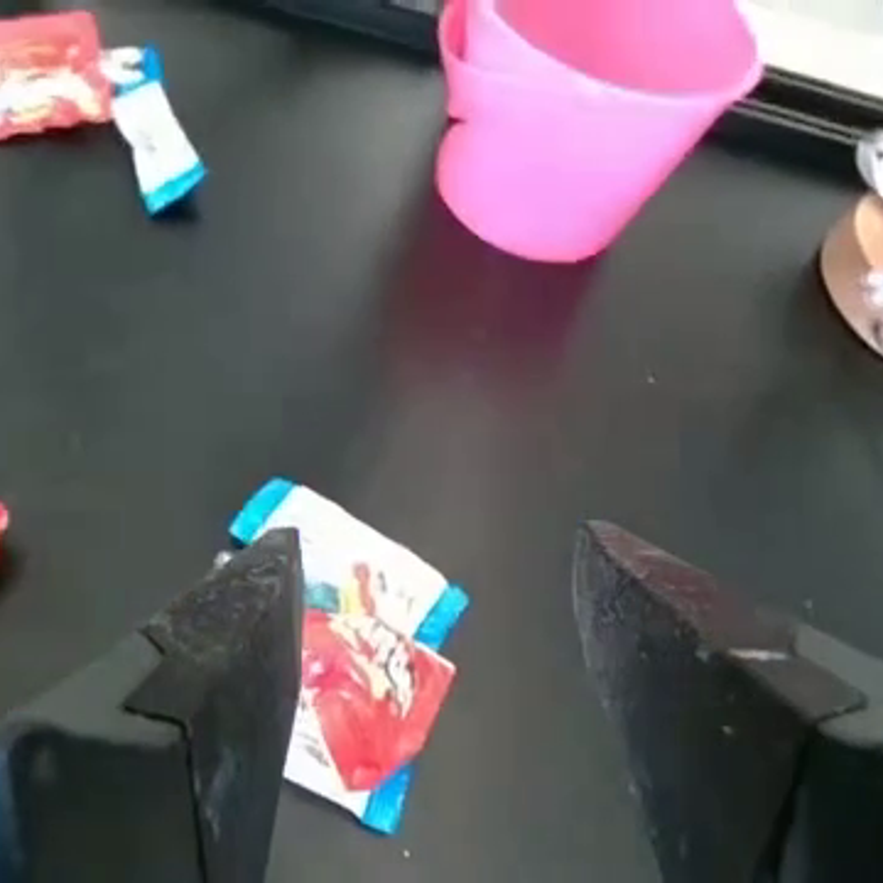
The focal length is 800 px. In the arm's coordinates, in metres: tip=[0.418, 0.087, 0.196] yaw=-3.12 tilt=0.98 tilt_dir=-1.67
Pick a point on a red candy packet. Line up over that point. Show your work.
Red candy packet: at (20, 82)
Going straight down, the gripper lands at: (284, 821)
Gap right in the picture: about -0.163 m
Gap up in the picture: about 0.348 m
Picture right, in the arm's axes = (cos(yaw), sin(yaw)) = (cos(-3.12), sin(-3.12)) = (-1.000, -0.022)
Picture up, in the arm's axes = (-sin(yaw), cos(yaw)) = (0.022, -1.000)
Move = gap right * picture right + gap up * picture up = -0.163 * (-1.000, -0.022) + 0.348 * (0.022, -1.000) = (0.171, -0.344) m
New position = tip + move = (0.418, 0.087) + (0.171, -0.344) = (0.589, -0.257) m
Distance to move = sqrt(0.171^2 + (-0.344)^2) = 0.384 m
Lined up before the move (within 0.02 m)? 0.384 >= 0.02, so no
